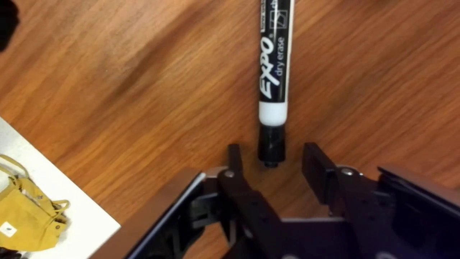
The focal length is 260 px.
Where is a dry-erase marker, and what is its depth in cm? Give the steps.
Location: (274, 54)
Edges: (259, 82), (288, 84)
Span in pixels = sqrt((288 - 259)**2 + (84 - 82)**2) = 29 px
Actual span ~ 1.8 cm
Depth = focal length * actual span / span in pixels = 260 * 1.8 / 29 = 16.1 cm
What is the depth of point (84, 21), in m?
0.160
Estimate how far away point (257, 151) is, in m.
0.177
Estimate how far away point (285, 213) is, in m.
0.091
